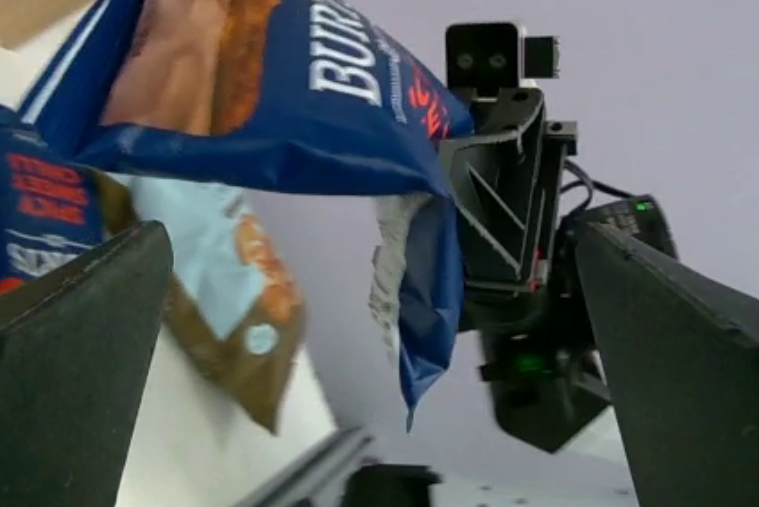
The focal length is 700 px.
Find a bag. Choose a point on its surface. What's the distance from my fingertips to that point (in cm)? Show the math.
Where the fingertips would meet: at (378, 248), depth ≈ 14.9 cm
Bag: at (215, 65), depth ≈ 15.9 cm
Forward = object depth - fingertip depth = 15.9 - 14.9 = 1.0 cm
Right of the fingertips ≈ -3.7 cm
Down from the fingertips ≈ -4.0 cm
Distance = √(forward² + right² + down²) = √(1.0² + (-3.7)² + (-4.0)²) = 5.5 cm
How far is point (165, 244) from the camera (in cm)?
15.2
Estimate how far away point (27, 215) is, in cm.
45.5
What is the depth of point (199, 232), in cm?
57.1
